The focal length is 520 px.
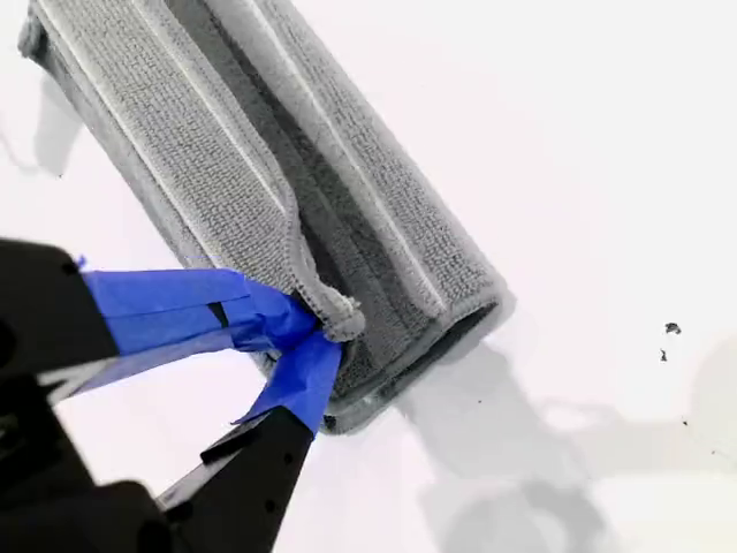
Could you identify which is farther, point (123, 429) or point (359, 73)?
point (123, 429)

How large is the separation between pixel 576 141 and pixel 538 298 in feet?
0.174

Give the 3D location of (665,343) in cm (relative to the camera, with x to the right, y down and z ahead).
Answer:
(8.9, 2.1, 15.9)

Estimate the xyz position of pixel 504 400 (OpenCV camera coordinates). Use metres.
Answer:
(0.048, 0.045, 0.190)

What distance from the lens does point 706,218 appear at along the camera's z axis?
0.492 feet

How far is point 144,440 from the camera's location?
0.320 m

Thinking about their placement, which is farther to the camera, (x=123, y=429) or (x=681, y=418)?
(x=123, y=429)

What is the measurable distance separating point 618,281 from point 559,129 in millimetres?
52

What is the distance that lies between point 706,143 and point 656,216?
0.023 metres

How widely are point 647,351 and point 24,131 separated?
0.402m

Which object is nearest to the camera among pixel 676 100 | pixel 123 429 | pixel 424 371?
pixel 676 100

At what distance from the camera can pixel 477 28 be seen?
180mm

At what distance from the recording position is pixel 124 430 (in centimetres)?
32.9

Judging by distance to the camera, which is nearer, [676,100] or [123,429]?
[676,100]

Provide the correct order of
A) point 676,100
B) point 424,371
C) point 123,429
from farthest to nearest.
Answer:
point 123,429
point 424,371
point 676,100

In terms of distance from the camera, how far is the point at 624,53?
0.513 feet

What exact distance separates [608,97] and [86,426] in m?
0.364

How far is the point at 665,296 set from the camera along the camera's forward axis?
158mm

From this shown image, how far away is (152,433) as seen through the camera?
31.4 cm

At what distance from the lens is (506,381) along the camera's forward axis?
0.619 ft

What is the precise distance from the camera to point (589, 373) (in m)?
0.173

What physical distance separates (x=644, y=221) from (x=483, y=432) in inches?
3.67

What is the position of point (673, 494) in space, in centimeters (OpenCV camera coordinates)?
(9.4, 6.9, 16.3)
